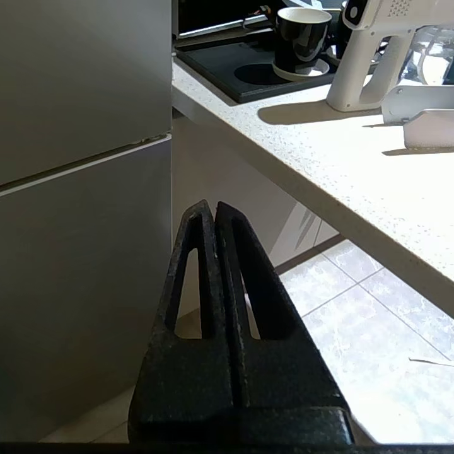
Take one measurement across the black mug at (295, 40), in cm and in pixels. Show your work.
True size ~ 8.3 cm
Opposite edges: (276, 40), (324, 42)
Size in the image = sqrt((324 - 276)**2 + (42 - 40)**2) = 48 px
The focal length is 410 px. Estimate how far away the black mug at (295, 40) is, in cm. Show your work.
Depth = focal length * true size / size in the image = 410 * 8.3 / 48 = 70.9 cm
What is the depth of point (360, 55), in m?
0.606
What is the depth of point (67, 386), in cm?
100.4
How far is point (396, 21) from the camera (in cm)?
57.1
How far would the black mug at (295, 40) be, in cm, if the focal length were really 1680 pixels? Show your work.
Depth = focal length * true size / size in the image = 1680 * 8.3 / 48 = 290.5 cm
